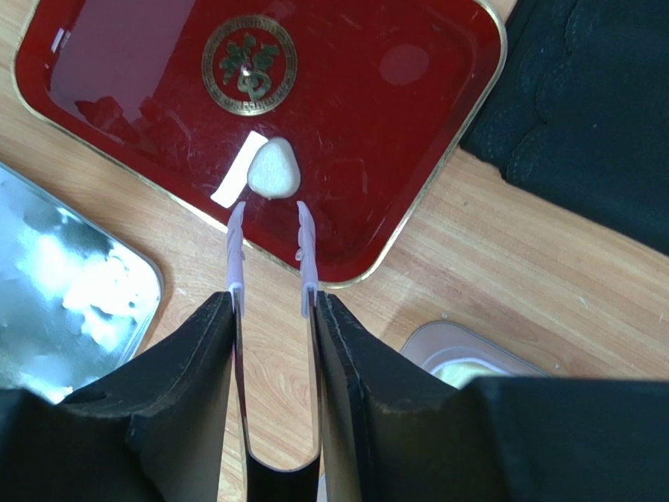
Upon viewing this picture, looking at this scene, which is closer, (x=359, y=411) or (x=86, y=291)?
(x=359, y=411)

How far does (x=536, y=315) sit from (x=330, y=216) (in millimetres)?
129

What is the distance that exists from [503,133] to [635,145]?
6.6 centimetres

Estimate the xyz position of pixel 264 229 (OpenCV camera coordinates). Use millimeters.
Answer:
(-42, -13, 280)

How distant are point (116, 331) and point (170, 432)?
261 mm

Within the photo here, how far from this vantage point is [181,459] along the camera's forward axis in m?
0.065

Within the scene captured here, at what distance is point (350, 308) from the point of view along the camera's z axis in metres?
0.288

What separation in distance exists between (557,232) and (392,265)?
0.297 feet

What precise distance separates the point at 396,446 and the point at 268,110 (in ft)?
0.803

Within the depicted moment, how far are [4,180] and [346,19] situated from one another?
0.230 metres

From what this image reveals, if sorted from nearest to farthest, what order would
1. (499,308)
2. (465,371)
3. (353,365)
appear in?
1. (353,365)
2. (465,371)
3. (499,308)

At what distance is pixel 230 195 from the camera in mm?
277

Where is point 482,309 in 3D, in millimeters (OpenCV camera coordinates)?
(83, 33, 287)

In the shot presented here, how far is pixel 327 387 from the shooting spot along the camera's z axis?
0.288ft

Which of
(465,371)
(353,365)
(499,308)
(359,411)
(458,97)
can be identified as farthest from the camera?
(499,308)

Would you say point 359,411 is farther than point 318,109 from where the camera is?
No

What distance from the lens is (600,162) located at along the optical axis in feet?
0.867

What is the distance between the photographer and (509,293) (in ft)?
0.938

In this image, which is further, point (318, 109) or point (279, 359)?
point (279, 359)

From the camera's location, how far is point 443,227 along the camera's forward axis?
0.281 m

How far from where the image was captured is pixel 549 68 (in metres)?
0.262

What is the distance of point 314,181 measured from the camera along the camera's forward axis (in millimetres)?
276

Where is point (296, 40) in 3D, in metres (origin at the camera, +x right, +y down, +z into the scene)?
(-0.022, -0.117, 0.265)
